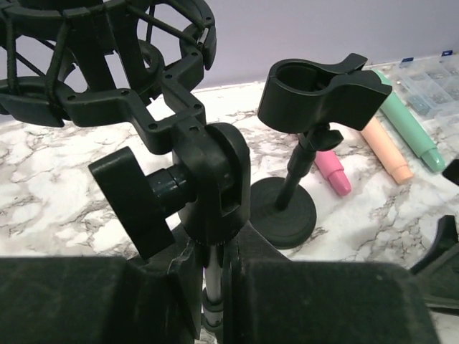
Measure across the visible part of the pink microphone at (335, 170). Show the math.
Actual span ≈ 3.2 cm
Edges: (324, 177), (343, 166)
Span in the image = √((343 − 324)² + (177 − 166)²) = 22 px
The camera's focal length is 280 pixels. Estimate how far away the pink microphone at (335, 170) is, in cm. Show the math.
Depth = focal length × actual span / span in the image = 280 × 3.2 / 22 = 40.7 cm
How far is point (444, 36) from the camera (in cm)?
64.4
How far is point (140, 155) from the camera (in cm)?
44.8
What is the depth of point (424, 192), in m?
0.450
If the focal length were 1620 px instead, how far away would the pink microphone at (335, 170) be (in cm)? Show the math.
Depth = focal length × actual span / span in the image = 1620 × 3.2 / 22 = 235.6 cm
